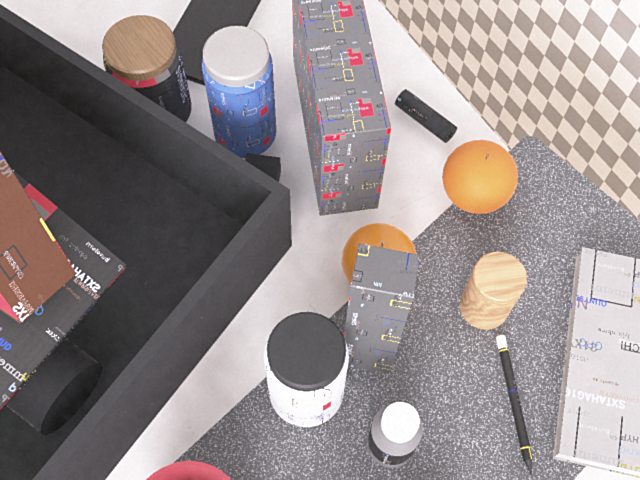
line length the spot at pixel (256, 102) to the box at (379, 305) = 10.4 inches
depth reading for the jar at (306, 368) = 26.7 inches
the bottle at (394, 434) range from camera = 27.4 inches
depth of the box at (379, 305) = 25.9 inches
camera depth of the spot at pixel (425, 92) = 37.3 inches
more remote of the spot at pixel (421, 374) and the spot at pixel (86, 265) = the spot at pixel (421, 374)
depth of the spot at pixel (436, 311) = 33.1 inches
